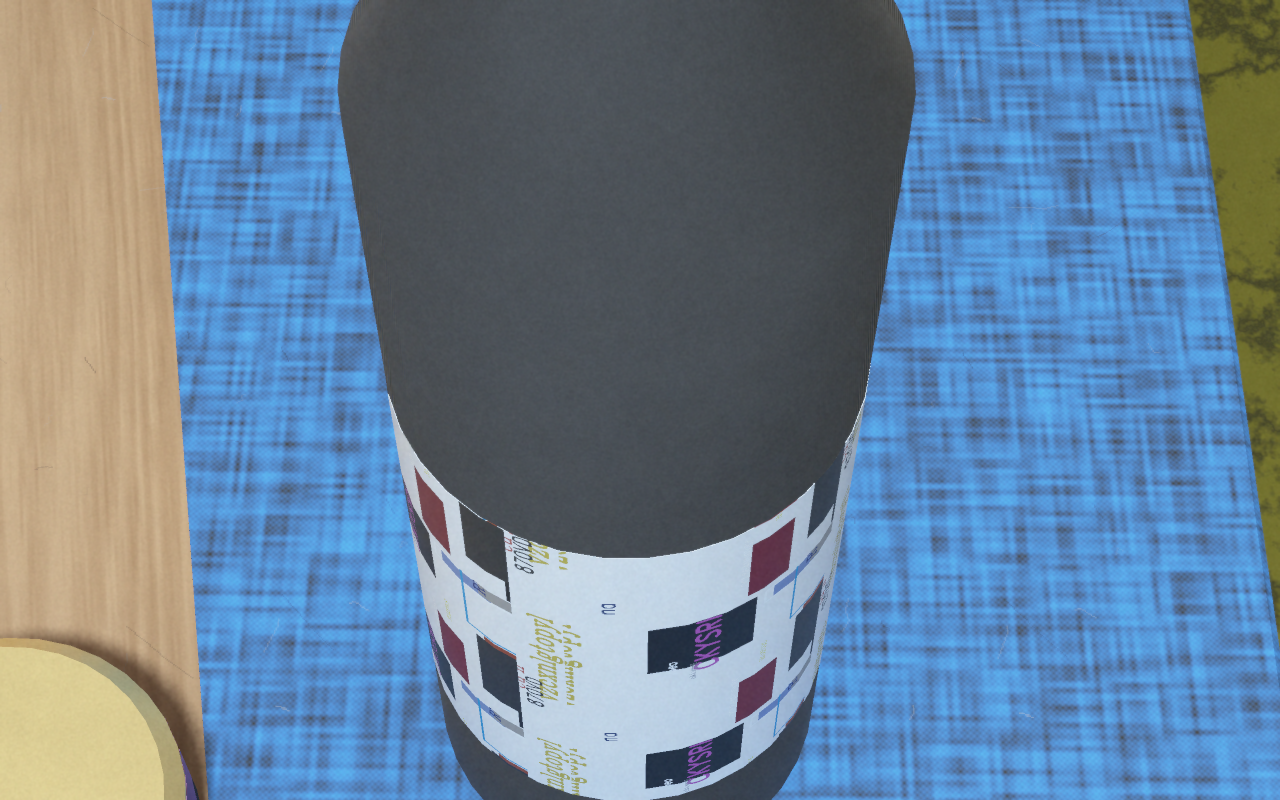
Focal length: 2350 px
Tell me how far into the scene the spot at 851,766 sits, measured from the camera. In centimeters, please. Answer in JSON. -> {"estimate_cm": 54.8}
Tell me how far into the scene the spot at 1142,31 sits, measured from the camera. In centimeters, please. Answer in JSON. -> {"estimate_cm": 66.0}
Tell me how far into the scene the spot at 94,773 sits, measured from the camera. In centimeters, please. Answer in JSON. -> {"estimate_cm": 50.9}
Tell me how far into the scene the spot at 497,736 sits, measured from the camera. In centimeters, please. Answer in JSON. -> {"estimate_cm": 49.6}
Tell me how far into the scene the spot at 706,734 sits, measured from the camera. In centimeters, please. Answer in JSON. -> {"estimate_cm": 47.8}
